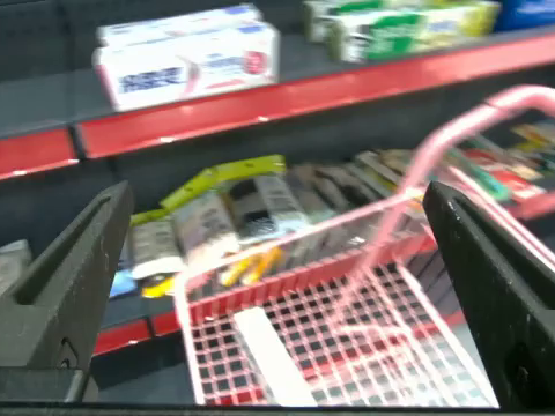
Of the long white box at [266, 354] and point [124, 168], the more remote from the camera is point [124, 168].
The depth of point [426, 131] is 98.9 cm.
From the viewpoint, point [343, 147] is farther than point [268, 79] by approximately 48.7 cm.
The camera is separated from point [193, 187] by 79.8 cm.
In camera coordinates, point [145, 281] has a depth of 69.7 cm.
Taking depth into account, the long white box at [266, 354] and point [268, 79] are 36.1 cm apart.
